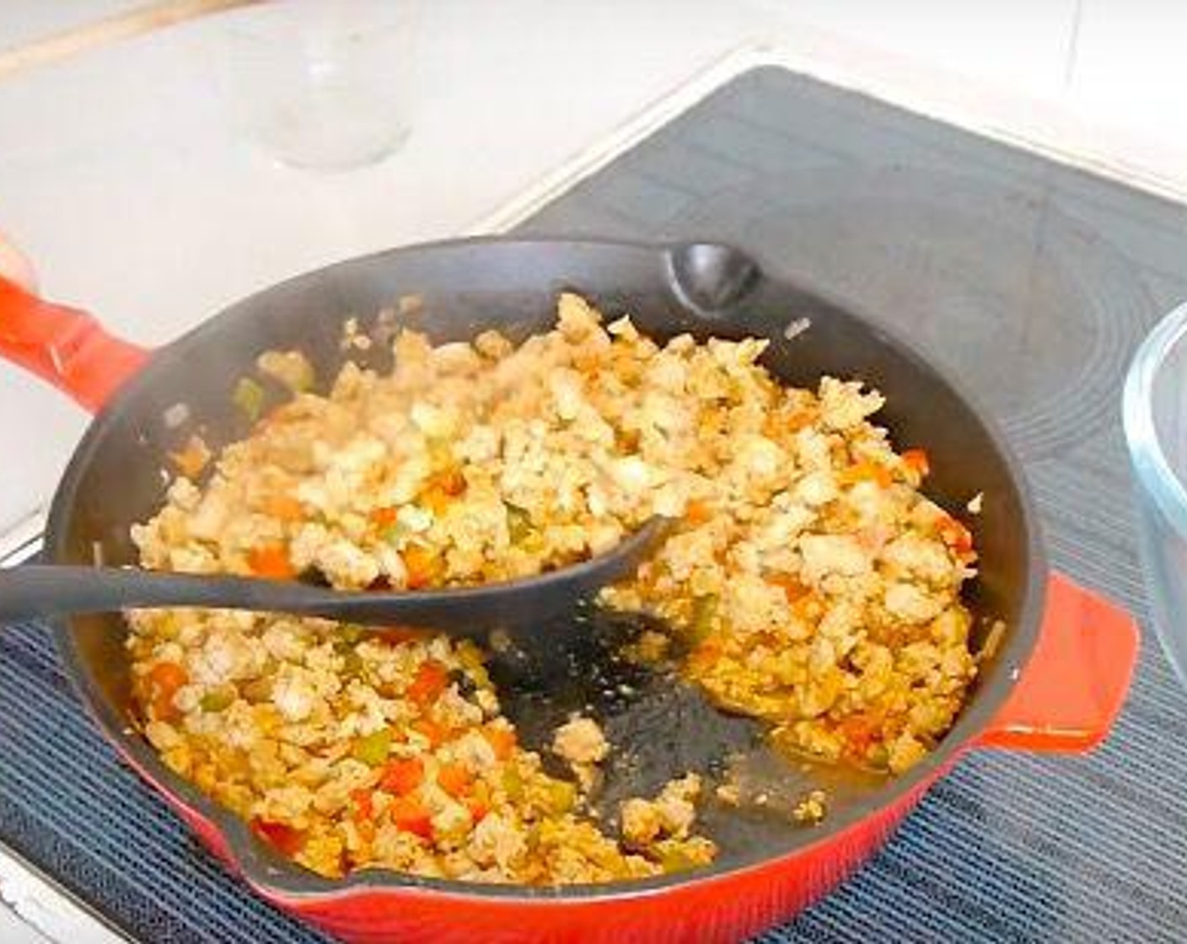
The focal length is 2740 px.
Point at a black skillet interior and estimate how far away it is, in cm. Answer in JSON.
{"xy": [518, 311], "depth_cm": 85.0}
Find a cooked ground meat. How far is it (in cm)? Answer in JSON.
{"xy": [532, 496], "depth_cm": 80.8}
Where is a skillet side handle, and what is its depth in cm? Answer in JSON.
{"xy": [1070, 676], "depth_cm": 71.7}
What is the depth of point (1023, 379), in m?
0.911
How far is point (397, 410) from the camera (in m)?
0.835
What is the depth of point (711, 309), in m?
0.842
